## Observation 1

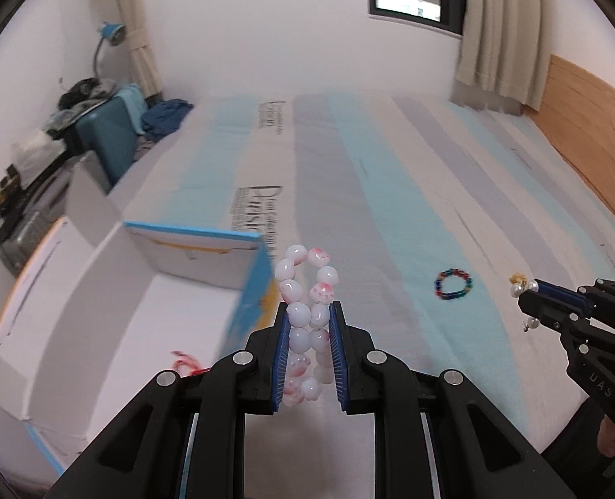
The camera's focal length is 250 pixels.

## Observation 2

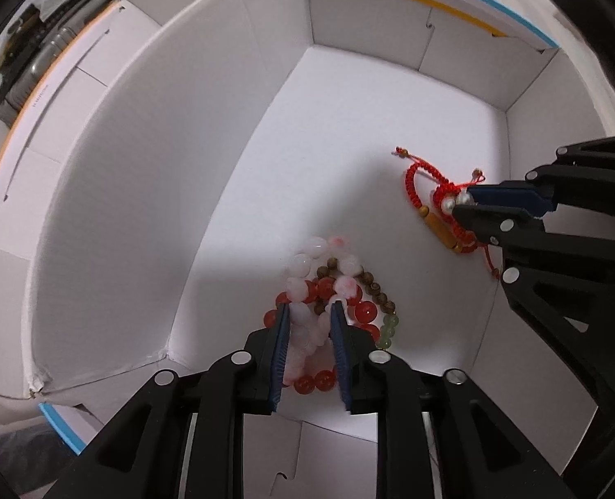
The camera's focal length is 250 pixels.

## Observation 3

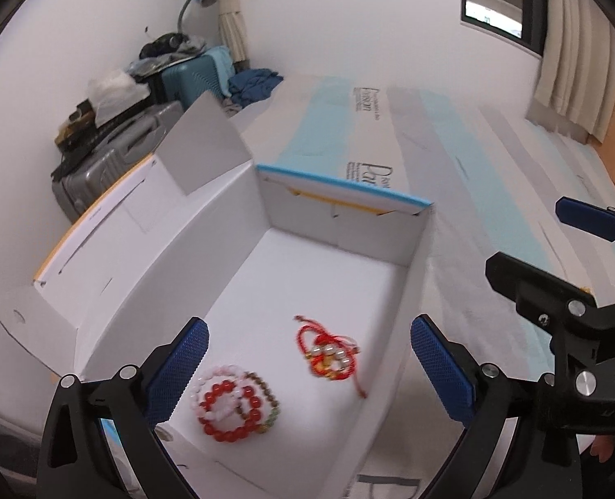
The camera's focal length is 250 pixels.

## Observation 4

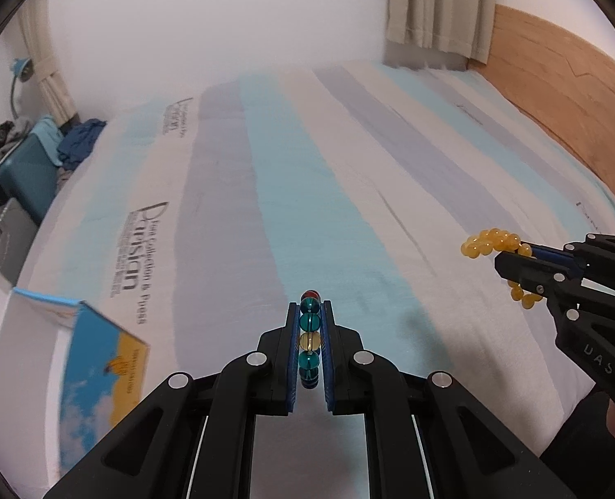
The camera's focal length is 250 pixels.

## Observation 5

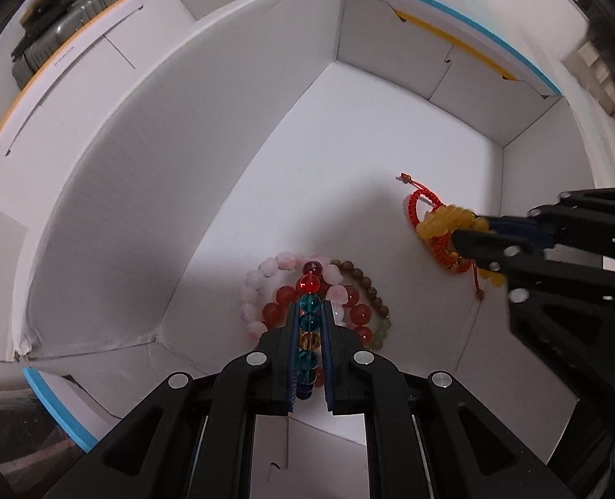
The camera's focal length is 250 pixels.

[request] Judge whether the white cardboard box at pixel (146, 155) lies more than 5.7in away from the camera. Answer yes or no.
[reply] no
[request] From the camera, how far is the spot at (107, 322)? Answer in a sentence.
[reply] The z-distance from the camera to the spot at (107, 322) is 4.0in.
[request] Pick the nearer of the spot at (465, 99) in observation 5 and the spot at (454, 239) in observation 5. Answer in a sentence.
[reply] Between the spot at (465, 99) in observation 5 and the spot at (454, 239) in observation 5, the one more in the foreground is the spot at (454, 239) in observation 5.
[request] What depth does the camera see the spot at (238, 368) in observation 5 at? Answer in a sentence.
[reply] The distance from the camera to the spot at (238, 368) in observation 5 is 2.7in.
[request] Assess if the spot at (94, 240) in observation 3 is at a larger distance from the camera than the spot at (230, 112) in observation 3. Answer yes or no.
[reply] no
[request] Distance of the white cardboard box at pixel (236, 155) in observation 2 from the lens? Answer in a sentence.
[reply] The distance between the camera and the white cardboard box at pixel (236, 155) in observation 2 comes out to 7.0in.
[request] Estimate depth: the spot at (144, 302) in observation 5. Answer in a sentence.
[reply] Along the camera's viewing axis, the spot at (144, 302) in observation 5 is 5.2in out.
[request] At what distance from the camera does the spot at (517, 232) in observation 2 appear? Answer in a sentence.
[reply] Seen from the camera, the spot at (517, 232) in observation 2 lies at a depth of 3.1in.
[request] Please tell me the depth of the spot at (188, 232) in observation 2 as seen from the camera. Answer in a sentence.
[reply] The distance from the camera to the spot at (188, 232) in observation 2 is 6.1in.
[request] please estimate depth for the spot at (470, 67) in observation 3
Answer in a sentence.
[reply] In camera coordinates, the spot at (470, 67) in observation 3 has a depth of 29.5in.
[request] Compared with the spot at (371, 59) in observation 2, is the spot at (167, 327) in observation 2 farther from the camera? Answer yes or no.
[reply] no
